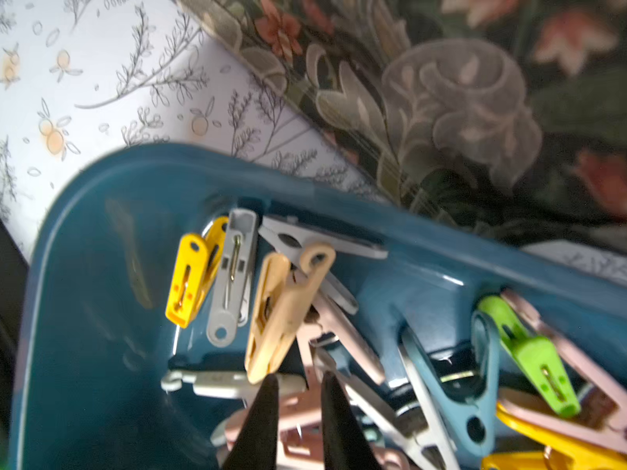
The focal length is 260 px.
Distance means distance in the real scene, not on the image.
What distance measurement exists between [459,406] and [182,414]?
5.38 inches

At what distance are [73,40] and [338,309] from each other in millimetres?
193

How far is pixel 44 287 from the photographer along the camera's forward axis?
74 millimetres

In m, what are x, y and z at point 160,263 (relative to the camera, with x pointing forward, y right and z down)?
(0.113, -0.069, 0.012)

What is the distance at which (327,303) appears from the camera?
0.366ft

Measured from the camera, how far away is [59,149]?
0.144m

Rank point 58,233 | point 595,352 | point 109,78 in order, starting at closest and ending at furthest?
point 58,233 → point 595,352 → point 109,78

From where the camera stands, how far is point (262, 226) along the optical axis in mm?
112

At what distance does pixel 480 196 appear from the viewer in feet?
0.346

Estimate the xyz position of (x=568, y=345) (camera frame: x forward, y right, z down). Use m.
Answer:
(0.101, 0.092, 0.038)

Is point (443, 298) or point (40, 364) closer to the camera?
point (40, 364)

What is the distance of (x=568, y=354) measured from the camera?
3.98 inches

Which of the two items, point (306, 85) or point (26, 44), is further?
point (26, 44)

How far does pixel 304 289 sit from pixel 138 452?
0.113 m

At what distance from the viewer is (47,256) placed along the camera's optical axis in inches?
2.83

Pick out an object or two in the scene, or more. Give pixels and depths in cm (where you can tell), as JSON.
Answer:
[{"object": "pink pin", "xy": [294, 406], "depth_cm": 11.5}, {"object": "bin", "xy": [364, 212]}]

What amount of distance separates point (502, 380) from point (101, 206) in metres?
0.162

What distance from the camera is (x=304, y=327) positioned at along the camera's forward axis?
113 millimetres
